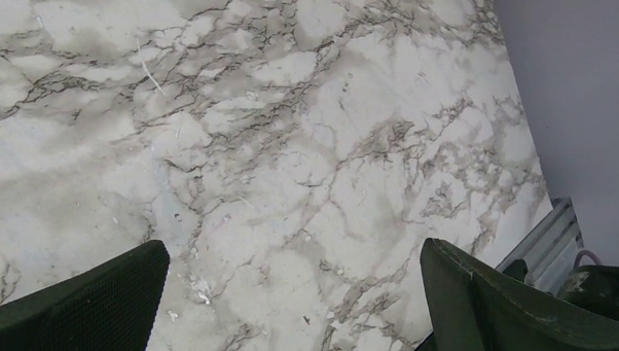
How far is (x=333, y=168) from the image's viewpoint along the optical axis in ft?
1.313

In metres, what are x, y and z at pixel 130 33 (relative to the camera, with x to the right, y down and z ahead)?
(-0.119, -0.094, 0.300)

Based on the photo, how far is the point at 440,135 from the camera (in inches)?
20.61

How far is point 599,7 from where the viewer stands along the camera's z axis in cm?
62.0

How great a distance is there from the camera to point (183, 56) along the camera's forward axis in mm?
323

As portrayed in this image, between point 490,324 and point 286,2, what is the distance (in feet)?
1.180

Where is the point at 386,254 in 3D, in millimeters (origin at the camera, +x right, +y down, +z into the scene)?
(74, 76, 427)

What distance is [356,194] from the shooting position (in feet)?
1.361

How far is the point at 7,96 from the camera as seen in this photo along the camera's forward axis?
0.812 feet

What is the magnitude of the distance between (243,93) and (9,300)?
0.675 feet

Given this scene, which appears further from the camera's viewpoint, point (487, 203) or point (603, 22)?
point (603, 22)

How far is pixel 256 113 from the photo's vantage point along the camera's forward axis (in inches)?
14.01

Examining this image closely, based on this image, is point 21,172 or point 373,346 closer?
point 21,172

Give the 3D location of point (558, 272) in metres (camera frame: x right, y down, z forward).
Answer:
(0.384, 0.149, 0.672)

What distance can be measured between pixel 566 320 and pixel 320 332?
300mm

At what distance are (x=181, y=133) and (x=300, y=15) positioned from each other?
6.66 inches

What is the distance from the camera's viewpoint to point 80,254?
0.842ft

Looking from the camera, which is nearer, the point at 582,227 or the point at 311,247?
the point at 311,247

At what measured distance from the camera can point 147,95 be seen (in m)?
0.300

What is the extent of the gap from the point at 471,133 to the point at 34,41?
48.0 cm

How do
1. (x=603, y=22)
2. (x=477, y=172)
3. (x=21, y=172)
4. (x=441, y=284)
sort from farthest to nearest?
(x=603, y=22), (x=477, y=172), (x=21, y=172), (x=441, y=284)

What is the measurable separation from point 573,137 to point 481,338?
2.333 ft

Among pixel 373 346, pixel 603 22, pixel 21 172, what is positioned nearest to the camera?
pixel 21 172
